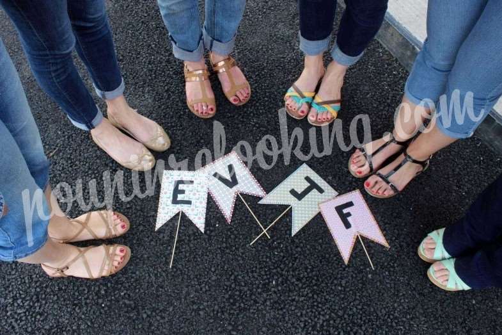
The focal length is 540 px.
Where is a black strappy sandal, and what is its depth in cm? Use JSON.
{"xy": [394, 170], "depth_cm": 159.2}
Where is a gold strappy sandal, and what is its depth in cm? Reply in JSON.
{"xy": [102, 269], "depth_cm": 146.1}
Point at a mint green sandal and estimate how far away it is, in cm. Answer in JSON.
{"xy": [452, 278], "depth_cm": 144.6}
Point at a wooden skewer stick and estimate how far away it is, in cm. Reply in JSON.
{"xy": [175, 240], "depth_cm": 153.9}
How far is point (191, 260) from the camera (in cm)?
151.1
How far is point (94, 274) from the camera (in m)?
1.455
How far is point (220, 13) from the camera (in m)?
1.590
